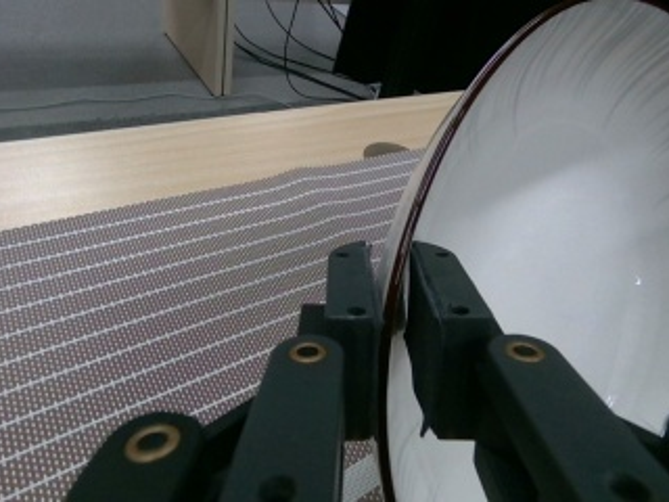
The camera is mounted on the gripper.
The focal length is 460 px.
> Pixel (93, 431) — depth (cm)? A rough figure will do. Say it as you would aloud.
seventeen centimetres
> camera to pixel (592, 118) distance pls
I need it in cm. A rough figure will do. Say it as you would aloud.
fifteen centimetres
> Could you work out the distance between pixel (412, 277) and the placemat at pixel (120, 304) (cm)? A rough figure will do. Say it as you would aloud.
sixteen centimetres
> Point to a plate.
(580, 241)
